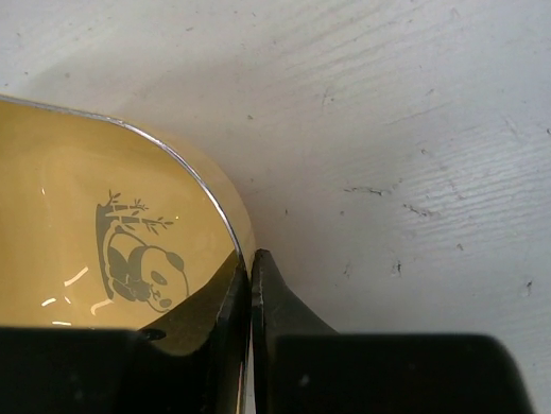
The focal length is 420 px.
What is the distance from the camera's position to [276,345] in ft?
0.112

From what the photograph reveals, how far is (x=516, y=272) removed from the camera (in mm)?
167

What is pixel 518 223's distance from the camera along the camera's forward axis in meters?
0.163

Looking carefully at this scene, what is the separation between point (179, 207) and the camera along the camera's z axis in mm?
170

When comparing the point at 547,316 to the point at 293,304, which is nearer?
the point at 293,304

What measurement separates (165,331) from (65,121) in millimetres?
123

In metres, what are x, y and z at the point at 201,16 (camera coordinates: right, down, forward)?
(-0.031, -0.080, 0.174)

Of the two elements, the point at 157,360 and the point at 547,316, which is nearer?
the point at 157,360

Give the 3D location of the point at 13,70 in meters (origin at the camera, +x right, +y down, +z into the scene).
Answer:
(-0.130, -0.067, 0.202)

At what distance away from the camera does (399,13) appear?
0.511 feet

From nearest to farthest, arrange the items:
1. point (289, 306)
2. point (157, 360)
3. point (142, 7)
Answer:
1. point (157, 360)
2. point (289, 306)
3. point (142, 7)

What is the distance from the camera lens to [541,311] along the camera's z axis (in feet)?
0.553

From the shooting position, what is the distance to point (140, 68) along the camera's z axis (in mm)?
186

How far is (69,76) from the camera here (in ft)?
0.641

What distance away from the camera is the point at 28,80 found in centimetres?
20.2

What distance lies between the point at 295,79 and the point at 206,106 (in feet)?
0.135

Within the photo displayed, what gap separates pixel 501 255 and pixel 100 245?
0.564 ft

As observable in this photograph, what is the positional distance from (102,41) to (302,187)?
11.2 centimetres

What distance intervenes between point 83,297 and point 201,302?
0.132 m

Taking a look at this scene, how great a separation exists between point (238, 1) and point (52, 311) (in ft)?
0.549

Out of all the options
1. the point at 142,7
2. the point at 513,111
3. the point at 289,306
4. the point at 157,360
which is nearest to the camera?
the point at 157,360

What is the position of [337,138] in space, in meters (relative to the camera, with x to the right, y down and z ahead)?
(0.025, -0.028, 0.172)

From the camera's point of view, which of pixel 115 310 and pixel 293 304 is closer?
pixel 293 304
